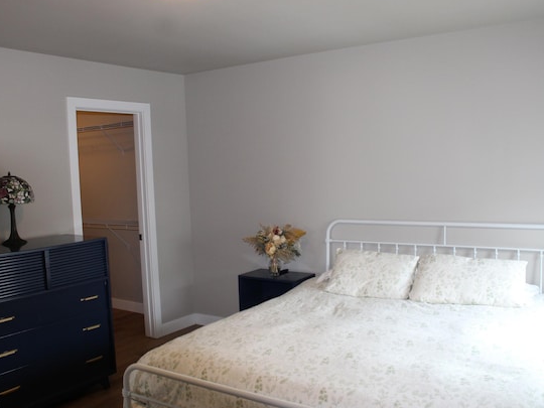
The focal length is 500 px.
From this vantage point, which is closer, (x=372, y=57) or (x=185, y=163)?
(x=372, y=57)

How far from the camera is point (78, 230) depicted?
12.4ft

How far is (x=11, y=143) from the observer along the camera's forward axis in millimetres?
3392

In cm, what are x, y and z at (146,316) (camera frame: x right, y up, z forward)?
(-113, -102, 451)

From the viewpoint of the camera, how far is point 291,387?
201 centimetres

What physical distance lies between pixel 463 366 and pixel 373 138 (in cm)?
202

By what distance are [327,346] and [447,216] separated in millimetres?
1566

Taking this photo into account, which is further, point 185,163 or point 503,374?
point 185,163

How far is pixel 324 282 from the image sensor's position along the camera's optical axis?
3601 mm

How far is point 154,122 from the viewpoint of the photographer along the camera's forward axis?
444cm

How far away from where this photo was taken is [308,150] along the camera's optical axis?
4065 millimetres

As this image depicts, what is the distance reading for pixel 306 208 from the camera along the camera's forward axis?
4104mm

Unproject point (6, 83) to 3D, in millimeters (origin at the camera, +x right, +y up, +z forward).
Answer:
(-1794, 817, 3370)

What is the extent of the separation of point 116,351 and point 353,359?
2.65 m

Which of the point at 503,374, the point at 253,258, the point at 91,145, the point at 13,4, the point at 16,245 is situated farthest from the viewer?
the point at 91,145

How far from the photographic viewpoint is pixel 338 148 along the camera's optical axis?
3.92 m

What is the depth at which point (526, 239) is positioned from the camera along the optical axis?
3242 millimetres

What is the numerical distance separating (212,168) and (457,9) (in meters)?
2.48

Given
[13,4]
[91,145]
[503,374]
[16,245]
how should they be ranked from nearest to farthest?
[503,374]
[13,4]
[16,245]
[91,145]

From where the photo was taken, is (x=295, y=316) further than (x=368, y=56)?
No

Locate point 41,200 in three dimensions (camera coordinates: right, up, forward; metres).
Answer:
(-1.64, 0.02, 3.56)

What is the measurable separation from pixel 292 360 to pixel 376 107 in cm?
217

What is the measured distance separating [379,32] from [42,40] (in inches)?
86.2
